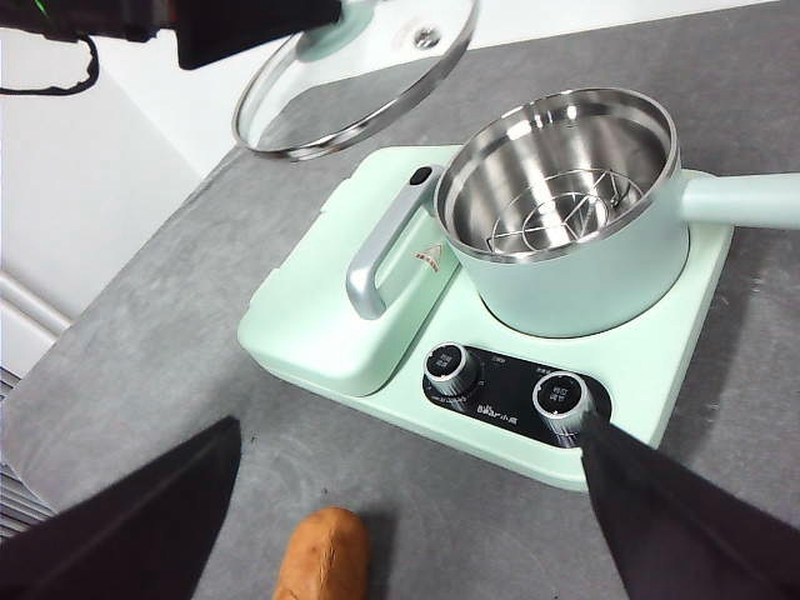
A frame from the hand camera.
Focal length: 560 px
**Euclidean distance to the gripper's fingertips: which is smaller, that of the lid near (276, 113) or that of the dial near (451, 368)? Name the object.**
The dial

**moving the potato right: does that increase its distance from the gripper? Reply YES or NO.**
NO

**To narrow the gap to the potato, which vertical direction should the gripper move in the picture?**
Down

